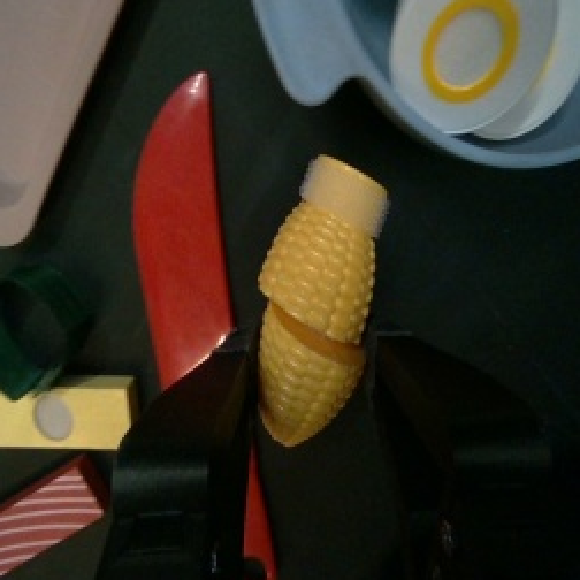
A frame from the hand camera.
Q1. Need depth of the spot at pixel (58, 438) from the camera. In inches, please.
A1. 6.7 in

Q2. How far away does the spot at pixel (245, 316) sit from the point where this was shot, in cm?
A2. 16.4 cm

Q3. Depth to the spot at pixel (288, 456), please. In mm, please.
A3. 181 mm

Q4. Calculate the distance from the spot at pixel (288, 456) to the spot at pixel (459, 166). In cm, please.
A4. 12.8 cm

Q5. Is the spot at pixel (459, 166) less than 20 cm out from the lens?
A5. yes

